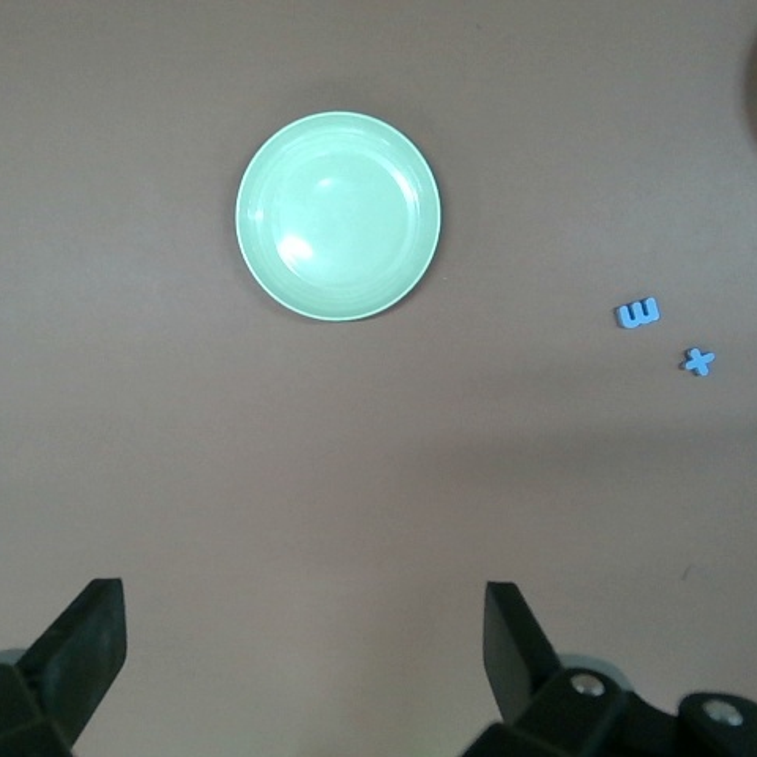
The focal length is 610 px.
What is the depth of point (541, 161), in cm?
60.6
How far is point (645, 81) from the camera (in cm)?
59.4
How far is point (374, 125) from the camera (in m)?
0.584
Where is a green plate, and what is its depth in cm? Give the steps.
Position in the image: (339, 196)
Edges: (338, 112), (338, 319)
Apparent size = 319 - 112 = 207 px
Actual size: about 19.8 cm
Depth = focal length * actual size / apparent size = 610 * 19.8 / 207 = 58.3 cm
